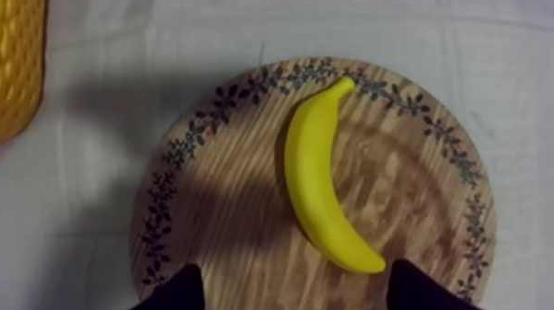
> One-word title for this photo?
Banana
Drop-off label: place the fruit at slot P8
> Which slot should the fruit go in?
slot P8
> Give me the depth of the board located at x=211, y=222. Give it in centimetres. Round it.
29 cm.
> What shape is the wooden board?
round
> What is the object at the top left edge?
something yellow with a bumpy texture
